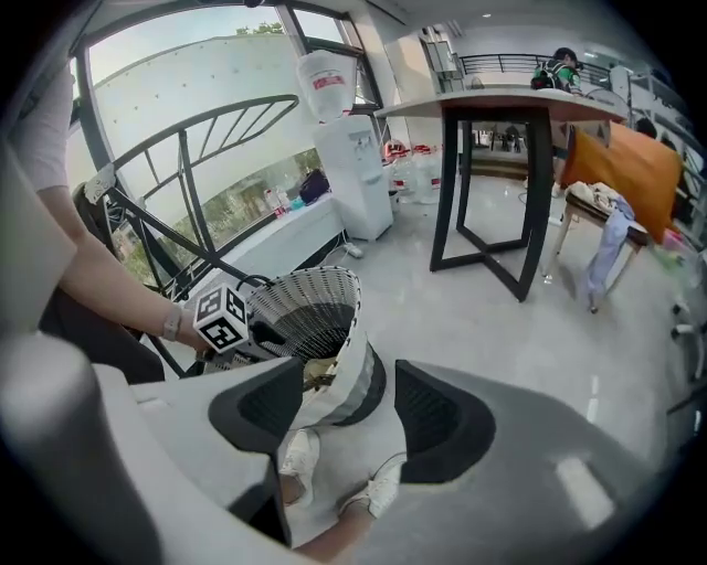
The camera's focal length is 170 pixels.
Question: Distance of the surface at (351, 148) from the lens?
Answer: I'd say 813 mm.

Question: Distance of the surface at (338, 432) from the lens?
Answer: I'd say 440 mm.

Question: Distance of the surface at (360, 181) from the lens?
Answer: I'd say 937 mm.

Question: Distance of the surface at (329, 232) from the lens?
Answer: I'd say 1226 mm.

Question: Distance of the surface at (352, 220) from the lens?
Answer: I'd say 1194 mm.

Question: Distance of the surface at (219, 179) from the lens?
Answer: I'd say 838 mm.

